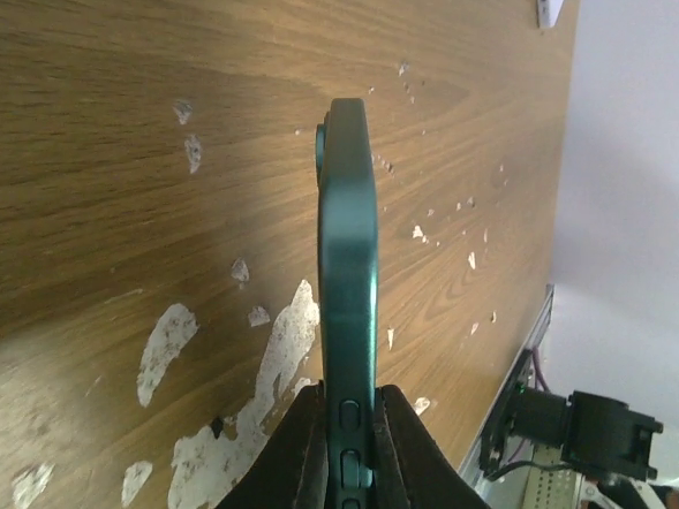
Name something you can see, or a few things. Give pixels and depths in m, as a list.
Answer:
- dark teal rectangular phone case [348, 258]: 0.068 m
- brown wooden table [120, 143]: 0.102 m

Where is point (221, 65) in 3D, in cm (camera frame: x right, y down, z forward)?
(-3.2, -5.1, 12.2)

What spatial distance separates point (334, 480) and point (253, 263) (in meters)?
0.078

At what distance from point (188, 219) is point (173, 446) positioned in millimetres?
65

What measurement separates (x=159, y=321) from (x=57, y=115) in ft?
0.178

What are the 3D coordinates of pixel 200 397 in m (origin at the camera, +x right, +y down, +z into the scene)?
(-0.041, 0.043, 0.135)

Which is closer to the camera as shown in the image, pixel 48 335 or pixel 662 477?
pixel 48 335

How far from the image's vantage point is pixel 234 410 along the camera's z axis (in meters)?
0.148

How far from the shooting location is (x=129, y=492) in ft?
0.391

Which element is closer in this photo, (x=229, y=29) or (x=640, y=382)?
(x=229, y=29)

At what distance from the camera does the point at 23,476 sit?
0.096 meters

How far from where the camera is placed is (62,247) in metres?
0.096

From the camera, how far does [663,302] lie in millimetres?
704

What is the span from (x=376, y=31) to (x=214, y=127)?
0.096 meters

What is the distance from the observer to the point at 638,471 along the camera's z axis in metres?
0.455

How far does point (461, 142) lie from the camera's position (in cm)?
28.9

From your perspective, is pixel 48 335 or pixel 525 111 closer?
pixel 48 335

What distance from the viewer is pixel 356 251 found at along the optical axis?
0.223 feet
